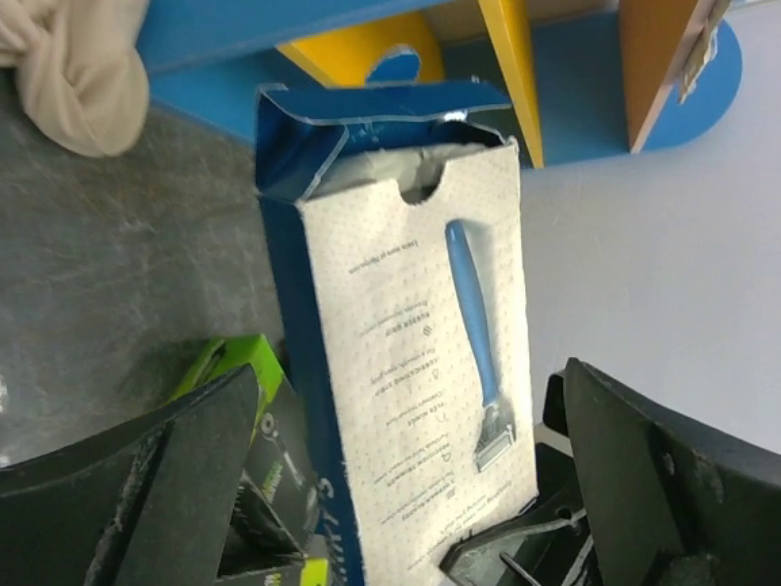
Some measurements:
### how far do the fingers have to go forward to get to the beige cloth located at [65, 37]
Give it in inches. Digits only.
8.9

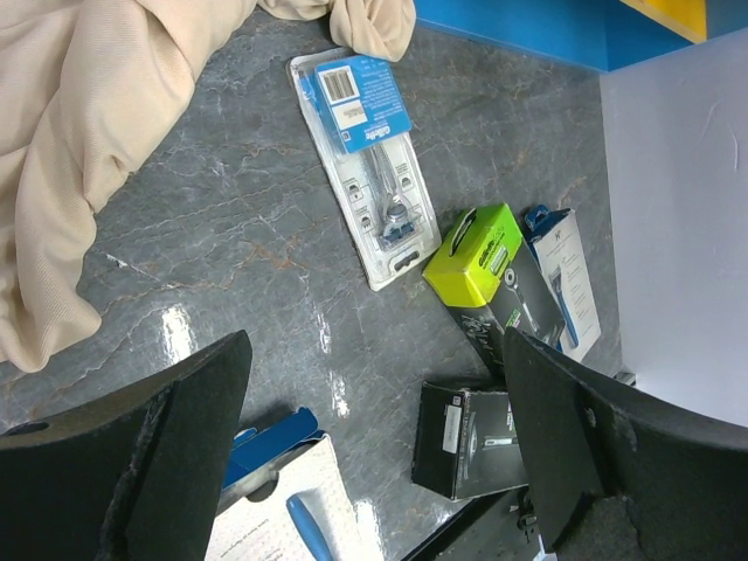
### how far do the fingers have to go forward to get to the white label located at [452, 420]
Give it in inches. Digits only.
3.4

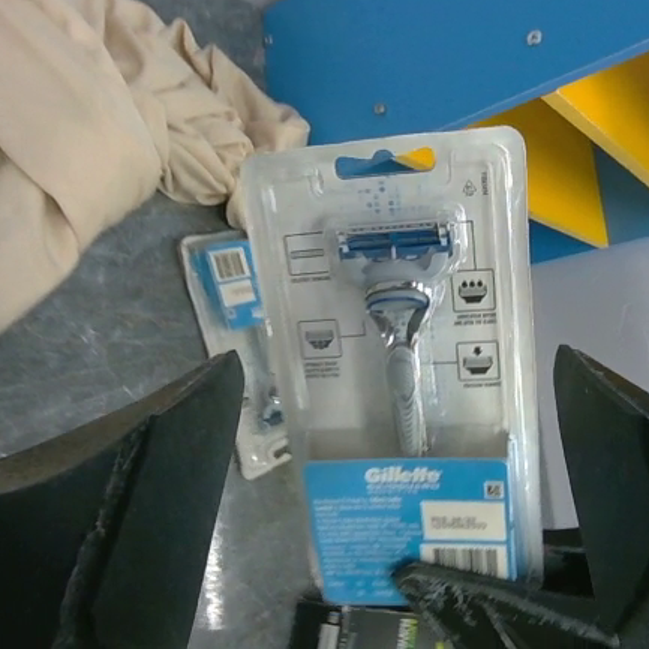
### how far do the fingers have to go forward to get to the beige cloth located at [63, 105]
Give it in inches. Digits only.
9.1

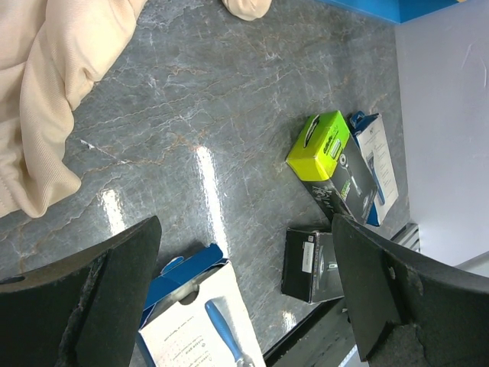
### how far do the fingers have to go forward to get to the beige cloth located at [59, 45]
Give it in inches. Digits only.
5.1

